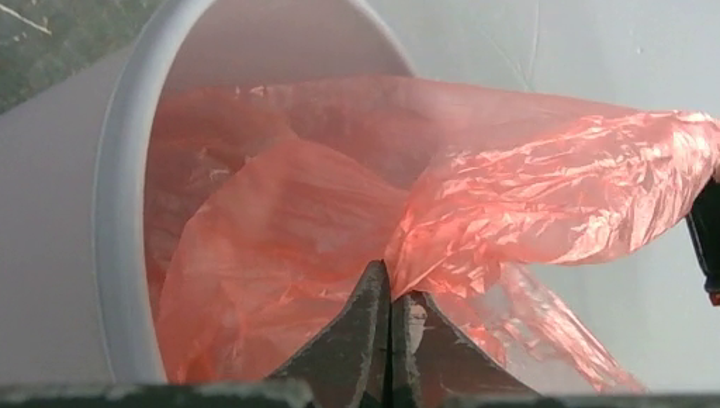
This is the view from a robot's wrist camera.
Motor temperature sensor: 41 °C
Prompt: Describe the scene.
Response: A thin, see-through reddish-pink plastic bag stretches out of a pale round container that opens toward the right. Dark pointed gripper jaws at the bottom of the view pinch part of it, and a dark object is partly visible at the right edge. The background is mostly a plain pale grey surface, with a darker speckled area at the upper left.

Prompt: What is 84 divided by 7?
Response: 12

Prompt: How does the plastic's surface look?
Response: Shiny, wrinkled and translucent

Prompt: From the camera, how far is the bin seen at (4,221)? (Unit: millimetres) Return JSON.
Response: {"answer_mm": 199}

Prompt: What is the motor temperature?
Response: 41 °C

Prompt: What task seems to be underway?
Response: Handling a bag at a bin

